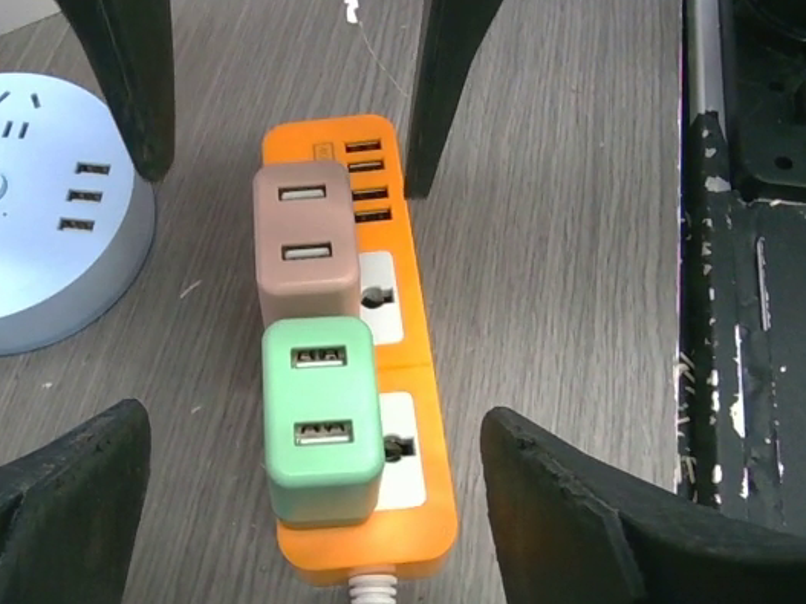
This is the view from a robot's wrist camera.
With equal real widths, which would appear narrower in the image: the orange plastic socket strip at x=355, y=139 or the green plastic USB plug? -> the orange plastic socket strip
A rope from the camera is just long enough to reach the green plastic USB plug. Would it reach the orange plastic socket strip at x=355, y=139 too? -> no
